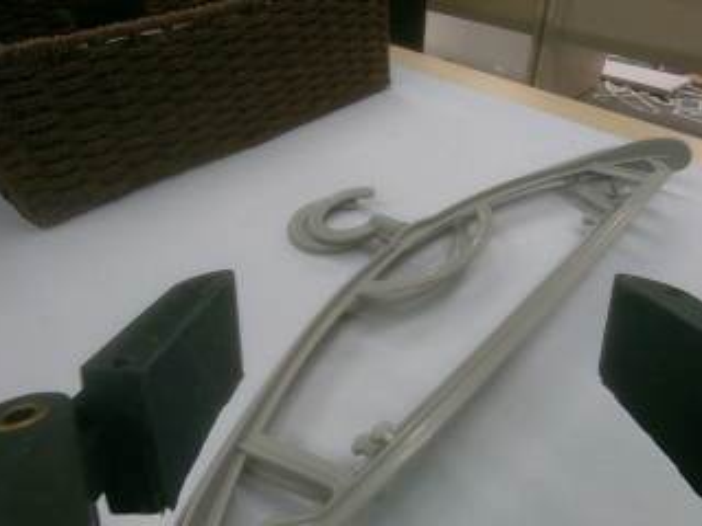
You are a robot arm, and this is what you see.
distance point x=73, y=147 and point x=183, y=38
[1] 0.454 m
[2] 0.115 m
[3] 0.902 m
[4] 0.228 m
Answer: [2]
distance point x=499, y=417 and point x=448, y=439
[1] 0.018 m
[2] 0.029 m
Answer: [2]
distance point x=191, y=329 and point x=395, y=489
[1] 0.026 m
[2] 0.089 m
[3] 0.165 m
[4] 0.048 m
Answer: [3]
What depth would a depth sensor at the camera report for point x=523, y=441?
[1] 0.449 m
[2] 0.222 m
[3] 0.909 m
Answer: [2]
How far from the camera would you say point x=499, y=417 is?
[1] 0.426 m
[2] 0.232 m
Answer: [2]
